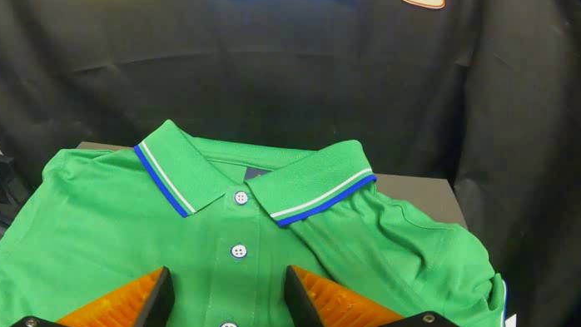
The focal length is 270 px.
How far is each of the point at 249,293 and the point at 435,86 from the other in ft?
2.516

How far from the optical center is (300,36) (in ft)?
1.972

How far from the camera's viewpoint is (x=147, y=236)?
0.156 metres

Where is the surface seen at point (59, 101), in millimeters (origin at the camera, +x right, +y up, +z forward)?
(-677, 219, 580)

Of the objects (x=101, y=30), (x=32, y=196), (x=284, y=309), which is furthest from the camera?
(x=101, y=30)

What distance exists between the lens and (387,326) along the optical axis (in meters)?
0.076

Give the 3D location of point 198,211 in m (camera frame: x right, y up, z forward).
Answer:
(-0.063, -0.039, 0.179)

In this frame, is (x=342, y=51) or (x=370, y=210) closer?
(x=370, y=210)

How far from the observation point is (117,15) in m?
0.495

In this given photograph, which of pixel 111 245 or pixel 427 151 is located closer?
pixel 111 245

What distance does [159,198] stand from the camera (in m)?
0.184

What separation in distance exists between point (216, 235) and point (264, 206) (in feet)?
0.126

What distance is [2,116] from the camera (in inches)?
19.39

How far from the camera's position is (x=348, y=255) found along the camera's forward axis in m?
0.155

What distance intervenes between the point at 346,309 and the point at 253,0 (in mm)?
681

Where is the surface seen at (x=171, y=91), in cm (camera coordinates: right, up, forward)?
(-32.1, 23.0, 67.5)

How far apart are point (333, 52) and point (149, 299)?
68.0cm

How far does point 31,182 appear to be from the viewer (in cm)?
70.1

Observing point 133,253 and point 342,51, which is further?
point 342,51

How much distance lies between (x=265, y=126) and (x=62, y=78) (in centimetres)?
63.6

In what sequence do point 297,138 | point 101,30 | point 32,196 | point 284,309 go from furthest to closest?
1. point 297,138
2. point 101,30
3. point 32,196
4. point 284,309

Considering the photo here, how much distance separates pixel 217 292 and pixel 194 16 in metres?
0.679

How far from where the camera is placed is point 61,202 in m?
0.157
